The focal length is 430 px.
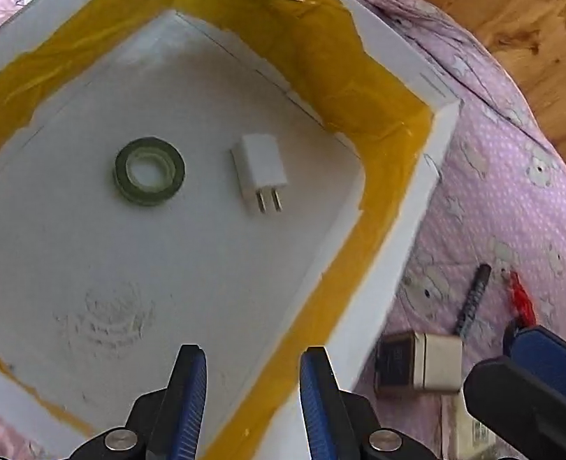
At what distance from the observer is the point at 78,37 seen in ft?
0.735

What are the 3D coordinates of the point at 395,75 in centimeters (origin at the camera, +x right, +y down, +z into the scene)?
(8.4, -11.4, 29.6)

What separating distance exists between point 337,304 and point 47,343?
17.4cm

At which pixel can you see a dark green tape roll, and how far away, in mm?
(149,172), 282 mm

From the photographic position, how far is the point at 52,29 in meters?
0.192

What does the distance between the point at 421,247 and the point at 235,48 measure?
0.241 metres

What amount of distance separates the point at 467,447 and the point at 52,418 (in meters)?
0.316

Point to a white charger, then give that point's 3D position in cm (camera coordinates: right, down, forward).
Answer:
(259,182), at (-1.6, -3.3, 29.9)

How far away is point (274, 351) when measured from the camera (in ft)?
0.905

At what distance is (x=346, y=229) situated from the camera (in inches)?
12.60

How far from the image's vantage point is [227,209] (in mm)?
304

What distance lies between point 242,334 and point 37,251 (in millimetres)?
145

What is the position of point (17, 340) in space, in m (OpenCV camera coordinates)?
(-0.158, 0.066, 0.216)

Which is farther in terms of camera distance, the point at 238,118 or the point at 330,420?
the point at 238,118

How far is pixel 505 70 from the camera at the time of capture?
0.468 meters

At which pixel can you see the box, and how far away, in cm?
(397,235), 22.4 cm

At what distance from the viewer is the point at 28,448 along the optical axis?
7.77 inches

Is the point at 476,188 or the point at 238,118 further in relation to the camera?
the point at 476,188

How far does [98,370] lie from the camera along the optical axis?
232mm

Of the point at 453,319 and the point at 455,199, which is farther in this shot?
the point at 455,199
